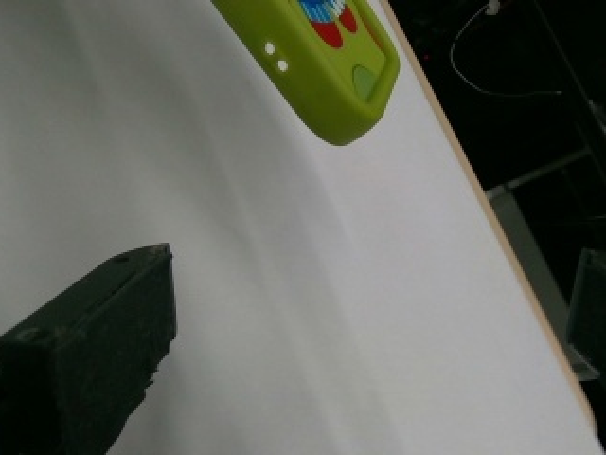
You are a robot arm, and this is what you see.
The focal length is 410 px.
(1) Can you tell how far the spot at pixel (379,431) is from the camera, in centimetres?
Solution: 18.1 centimetres
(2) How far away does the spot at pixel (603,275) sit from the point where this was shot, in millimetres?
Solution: 76 millimetres
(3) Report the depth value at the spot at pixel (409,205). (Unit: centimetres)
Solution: 28.8 centimetres
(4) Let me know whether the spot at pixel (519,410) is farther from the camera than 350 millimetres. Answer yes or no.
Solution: No
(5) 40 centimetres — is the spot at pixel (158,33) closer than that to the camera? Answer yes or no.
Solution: Yes
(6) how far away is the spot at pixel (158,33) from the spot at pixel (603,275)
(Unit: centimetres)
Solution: 19.7 centimetres
